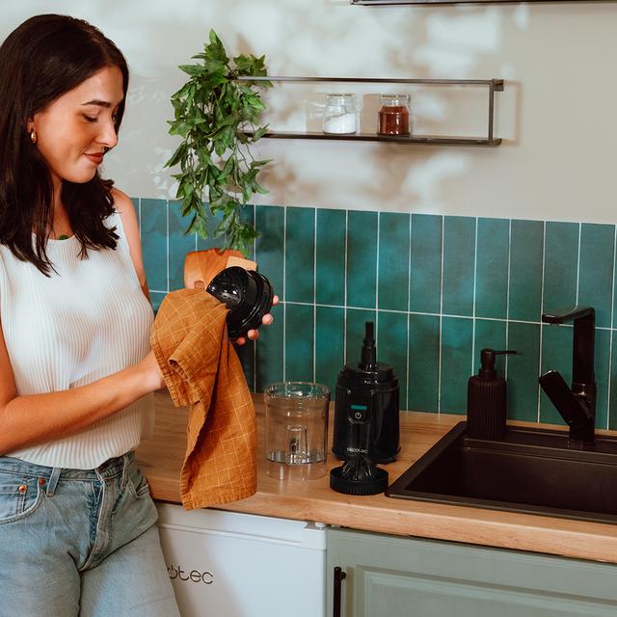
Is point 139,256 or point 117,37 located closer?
point 139,256

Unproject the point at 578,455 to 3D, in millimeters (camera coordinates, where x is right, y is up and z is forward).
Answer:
(546, -297, 2018)

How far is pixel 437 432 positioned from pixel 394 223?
471mm

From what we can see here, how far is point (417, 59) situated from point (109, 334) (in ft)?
3.02

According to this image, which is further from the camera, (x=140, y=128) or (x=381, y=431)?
(x=140, y=128)

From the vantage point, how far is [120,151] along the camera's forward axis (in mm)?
2473

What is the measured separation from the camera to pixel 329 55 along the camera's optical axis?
7.28 feet

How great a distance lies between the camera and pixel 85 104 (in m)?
1.62

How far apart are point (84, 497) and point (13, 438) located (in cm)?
17

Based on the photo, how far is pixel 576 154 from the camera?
2.07 metres

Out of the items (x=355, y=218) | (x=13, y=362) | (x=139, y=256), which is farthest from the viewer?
(x=355, y=218)

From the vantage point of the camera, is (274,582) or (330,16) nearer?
(274,582)

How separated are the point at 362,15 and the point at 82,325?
0.97 meters

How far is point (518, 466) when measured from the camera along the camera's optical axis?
81.4 inches

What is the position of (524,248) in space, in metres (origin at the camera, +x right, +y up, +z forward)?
(0.46, 0.13, 2.13)

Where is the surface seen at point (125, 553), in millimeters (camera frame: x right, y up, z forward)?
(-310, -417, 1698)

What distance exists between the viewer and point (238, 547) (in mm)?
1815

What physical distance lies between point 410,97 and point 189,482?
3.18ft

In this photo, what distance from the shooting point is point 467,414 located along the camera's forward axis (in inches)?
85.8

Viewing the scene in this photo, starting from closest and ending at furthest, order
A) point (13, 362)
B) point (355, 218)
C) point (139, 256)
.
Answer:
1. point (13, 362)
2. point (139, 256)
3. point (355, 218)

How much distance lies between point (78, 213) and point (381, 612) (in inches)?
34.6

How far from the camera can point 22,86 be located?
158cm

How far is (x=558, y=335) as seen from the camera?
2137 mm
